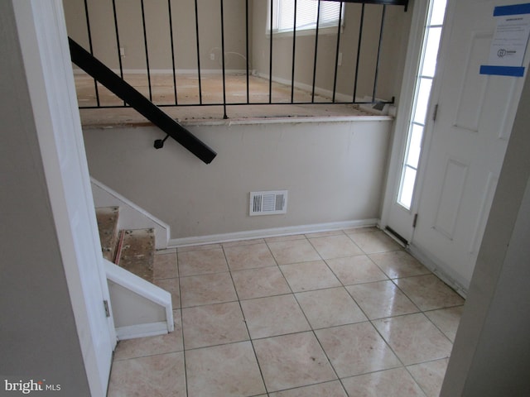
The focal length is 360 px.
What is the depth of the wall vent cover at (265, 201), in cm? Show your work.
Opposite edges: (249, 204), (287, 202)
Real size ~ 28.5 cm
Size in the image = sqrt((287 - 249)**2 + (204 - 202)**2) = 38 px
Distance from the camera = focal length * real size / size in the image = 360 * 28.5 / 38 = 270.0 cm
